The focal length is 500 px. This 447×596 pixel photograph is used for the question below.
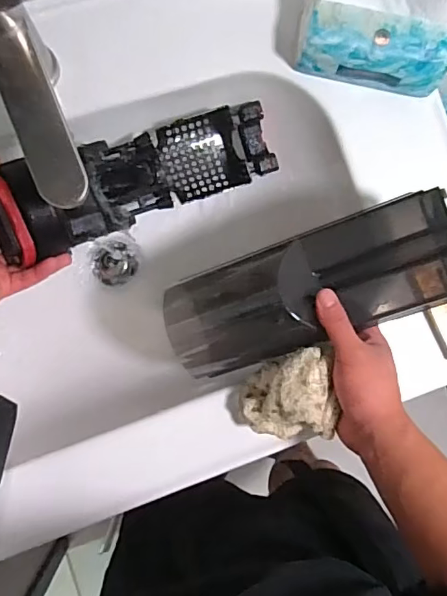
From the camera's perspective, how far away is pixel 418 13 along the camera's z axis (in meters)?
0.472

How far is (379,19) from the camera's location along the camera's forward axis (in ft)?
1.538

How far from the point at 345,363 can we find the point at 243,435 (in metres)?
0.143

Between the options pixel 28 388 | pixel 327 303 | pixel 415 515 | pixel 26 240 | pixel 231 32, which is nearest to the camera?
pixel 415 515

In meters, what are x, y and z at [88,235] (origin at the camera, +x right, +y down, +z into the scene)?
(-0.133, -0.062, 0.502)

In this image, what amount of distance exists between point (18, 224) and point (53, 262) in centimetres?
4.8

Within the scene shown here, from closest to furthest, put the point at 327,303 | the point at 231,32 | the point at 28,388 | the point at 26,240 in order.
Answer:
the point at 327,303, the point at 26,240, the point at 231,32, the point at 28,388

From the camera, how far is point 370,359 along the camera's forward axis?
0.424 metres

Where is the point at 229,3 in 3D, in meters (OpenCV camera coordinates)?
(0.006, -0.313, 0.524)

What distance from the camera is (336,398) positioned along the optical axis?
0.439m

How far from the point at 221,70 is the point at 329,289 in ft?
0.941

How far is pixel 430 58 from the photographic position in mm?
478

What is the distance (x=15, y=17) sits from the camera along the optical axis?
0.396 metres

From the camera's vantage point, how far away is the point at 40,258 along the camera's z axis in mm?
489

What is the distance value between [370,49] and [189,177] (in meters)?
0.232

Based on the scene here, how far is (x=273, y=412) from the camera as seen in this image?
0.458 m

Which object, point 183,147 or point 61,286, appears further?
point 61,286

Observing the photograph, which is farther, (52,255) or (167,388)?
(167,388)

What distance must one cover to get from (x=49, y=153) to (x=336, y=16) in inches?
11.77

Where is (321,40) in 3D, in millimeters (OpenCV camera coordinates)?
(95, -249, 474)

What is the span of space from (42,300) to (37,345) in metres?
0.054

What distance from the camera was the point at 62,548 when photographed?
1286mm

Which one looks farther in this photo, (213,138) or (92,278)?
(92,278)
